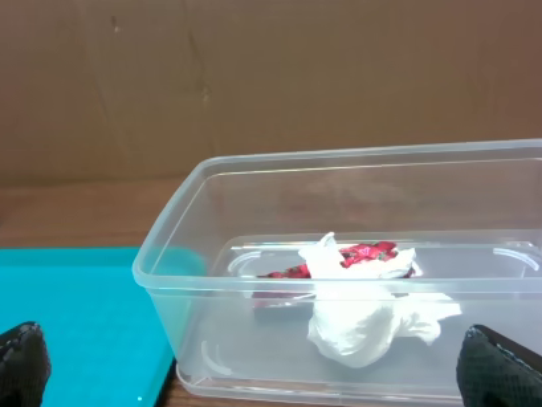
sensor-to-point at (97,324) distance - 376 millimetres
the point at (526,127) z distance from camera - 575 millimetres
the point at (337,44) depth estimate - 542 millimetres
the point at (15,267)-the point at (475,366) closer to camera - the point at (475,366)
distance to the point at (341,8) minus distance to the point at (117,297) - 114 millimetres
